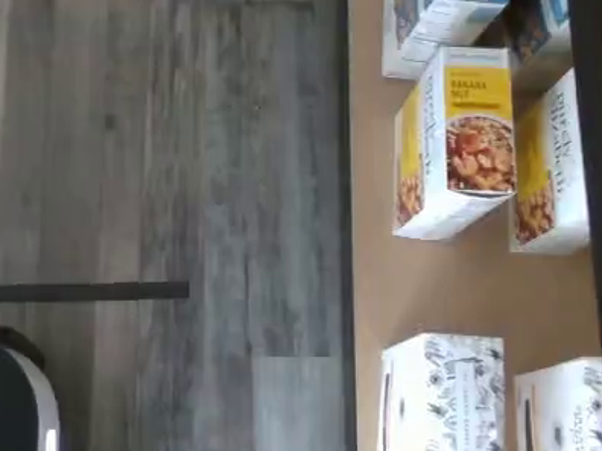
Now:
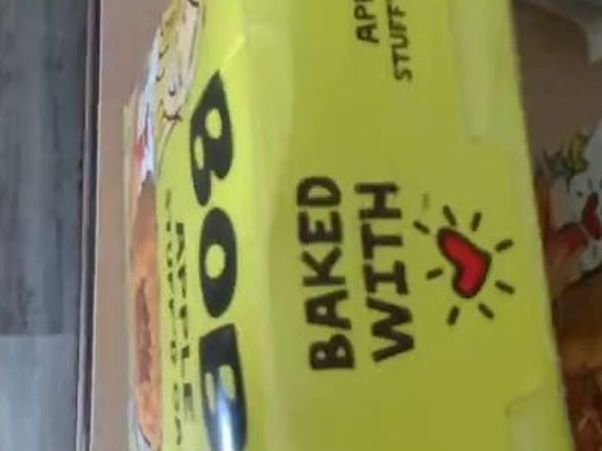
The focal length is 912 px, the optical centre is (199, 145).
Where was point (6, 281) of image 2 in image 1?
[272, 304]
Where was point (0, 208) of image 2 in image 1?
[263, 232]
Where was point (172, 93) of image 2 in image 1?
out of view
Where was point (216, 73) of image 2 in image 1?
out of view
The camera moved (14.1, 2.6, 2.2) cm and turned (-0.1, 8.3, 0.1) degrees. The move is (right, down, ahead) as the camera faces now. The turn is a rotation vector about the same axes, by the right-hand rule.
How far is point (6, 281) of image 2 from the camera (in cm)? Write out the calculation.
Same point in image 1: (272, 304)
Lens distortion: small
Without the rotation = (272, 304) rotated by (0.1, -8.3, -0.1) degrees = (140, 302)
Parallax in x = 140 - 6 = 134 px
Pixels from centre = 140 - 199 = -59 px
Depth = (focal length · move right - pixels from centre · move ahead) / parallax = (912 · 14.1 - (-59) · 2.2) / 134 = (12859.2 - (-129.8)) / 134 = 12989 / 134 = 96.9 cm
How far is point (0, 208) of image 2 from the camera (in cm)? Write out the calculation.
Same point in image 1: (263, 232)
Lens distortion: small
Without the rotation = (263, 232) rotated by (0.1, -8.3, -0.1) degrees = (131, 230)
Parallax in x = 131 - 0 = 131 px
Pixels from centre = 131 - 199 = -68 px
Depth = (focal length · move right - pixels from centre · move ahead) / parallax = (912 · 14.1 - (-68) · 2.2) / 131 = (12859.2 - (-149.6)) / 131 = 13008.8 / 131 = 99.3 cm
